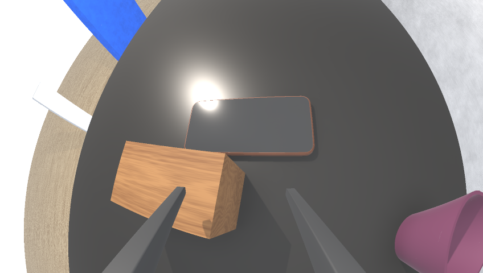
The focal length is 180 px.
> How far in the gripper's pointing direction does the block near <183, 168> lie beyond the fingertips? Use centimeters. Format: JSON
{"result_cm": 2.4}
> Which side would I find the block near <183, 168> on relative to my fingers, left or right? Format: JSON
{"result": "left"}
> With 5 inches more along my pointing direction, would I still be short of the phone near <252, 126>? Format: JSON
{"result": false}
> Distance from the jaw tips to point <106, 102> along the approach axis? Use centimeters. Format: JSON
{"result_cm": 21.9}
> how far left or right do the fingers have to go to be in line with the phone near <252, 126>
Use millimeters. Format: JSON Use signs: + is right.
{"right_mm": 18}
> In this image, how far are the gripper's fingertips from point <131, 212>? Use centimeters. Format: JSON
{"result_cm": 18.1}
